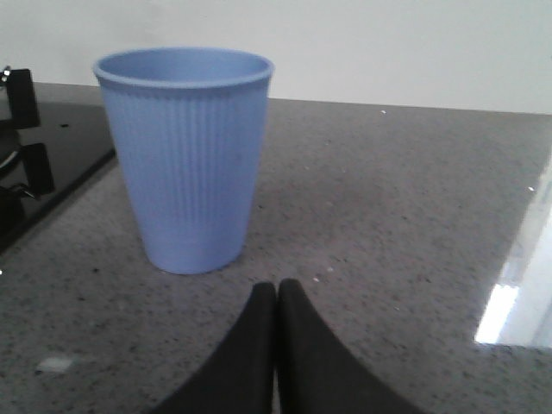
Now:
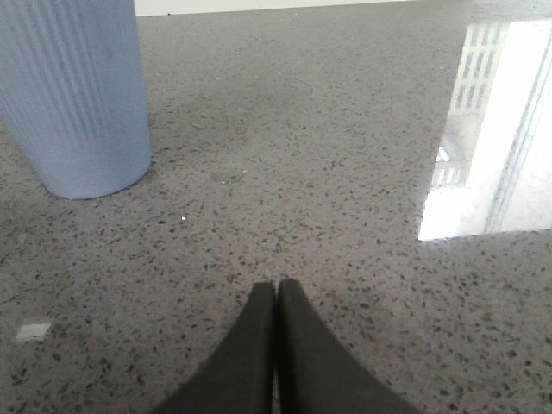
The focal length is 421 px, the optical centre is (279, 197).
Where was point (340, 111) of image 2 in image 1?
[426, 220]
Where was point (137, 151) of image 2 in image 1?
[234, 236]
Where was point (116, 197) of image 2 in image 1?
[208, 277]
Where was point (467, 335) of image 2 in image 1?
out of view
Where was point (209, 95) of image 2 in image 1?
[298, 184]
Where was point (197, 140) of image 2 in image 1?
[286, 229]
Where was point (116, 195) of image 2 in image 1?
[209, 275]
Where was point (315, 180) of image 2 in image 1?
[400, 292]
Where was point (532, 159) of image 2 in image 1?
out of view
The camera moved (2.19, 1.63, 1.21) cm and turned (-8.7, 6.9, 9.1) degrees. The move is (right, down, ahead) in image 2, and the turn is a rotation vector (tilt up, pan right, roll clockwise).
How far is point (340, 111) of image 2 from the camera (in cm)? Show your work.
Same point in image 1: (426, 220)
Lens distortion: small
With the camera's turn undone = (426, 220) rotated by (8.7, -6.9, -9.1) degrees = (369, 137)
Parallax in x = 369 - 340 = 29 px
Pixels from centre = 369 - 279 = 90 px
Depth = (focal length × move right - pixels from centre × move ahead) / parallax = (421 × 2.19 - 90 × 1.21) / 29 = (921.99 - 108.9) / 29 = 813.09 / 29 = 28.0 cm
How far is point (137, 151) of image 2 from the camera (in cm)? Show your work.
Same point in image 1: (234, 236)
Lens distortion: small
With the camera's turn undone = (234, 236) rotated by (8.7, -6.9, -9.1) degrees = (184, 183)
Parallax in x = 184 - 137 = 47 px
Pixels from centre = 184 - 279 = -95 px
Depth = (focal length × move right - pixels from centre × move ahead) / parallax = (421 × 2.19 - (-95) × 1.21) / 47 = (921.99 - (-114.95)) / 47 = 1036.94 / 47 = 22.1 cm
